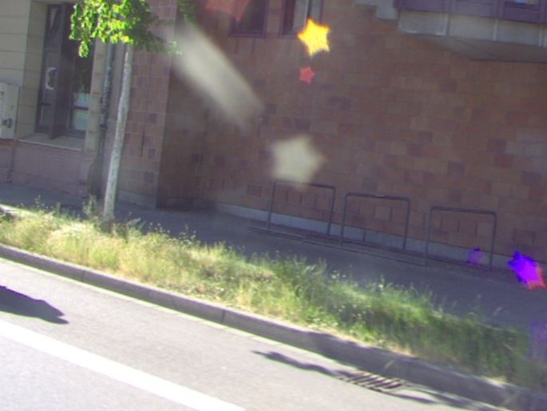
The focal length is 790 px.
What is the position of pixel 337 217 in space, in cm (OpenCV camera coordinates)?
(106, 18, 1290)

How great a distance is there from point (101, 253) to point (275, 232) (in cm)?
424

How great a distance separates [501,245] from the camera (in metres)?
11.0

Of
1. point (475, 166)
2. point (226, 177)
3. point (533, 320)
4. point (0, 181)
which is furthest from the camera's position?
point (0, 181)

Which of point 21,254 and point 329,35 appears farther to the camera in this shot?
point 329,35

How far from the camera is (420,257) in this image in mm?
11343

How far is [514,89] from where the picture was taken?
10.9m

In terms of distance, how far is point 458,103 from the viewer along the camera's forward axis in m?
11.5

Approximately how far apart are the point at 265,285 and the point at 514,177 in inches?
182

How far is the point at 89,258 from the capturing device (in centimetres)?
908

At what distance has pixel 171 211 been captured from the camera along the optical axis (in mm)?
14309

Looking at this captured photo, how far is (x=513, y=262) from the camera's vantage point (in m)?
10.9

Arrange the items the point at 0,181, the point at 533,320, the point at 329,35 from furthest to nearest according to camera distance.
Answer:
the point at 0,181
the point at 329,35
the point at 533,320

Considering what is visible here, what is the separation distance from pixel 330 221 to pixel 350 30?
3021 mm

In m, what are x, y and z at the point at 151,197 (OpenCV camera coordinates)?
(-2.08, -0.13, 14.23)

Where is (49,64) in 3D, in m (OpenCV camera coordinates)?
(-4.42, -2.75, 16.57)

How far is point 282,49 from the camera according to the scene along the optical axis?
1369 cm

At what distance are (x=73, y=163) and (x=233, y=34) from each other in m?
3.73

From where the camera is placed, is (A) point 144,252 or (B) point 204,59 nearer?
(A) point 144,252

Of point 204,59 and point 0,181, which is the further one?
point 0,181

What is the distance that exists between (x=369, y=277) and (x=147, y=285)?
2727mm

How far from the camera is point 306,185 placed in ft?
43.6

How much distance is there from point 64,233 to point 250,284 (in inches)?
105
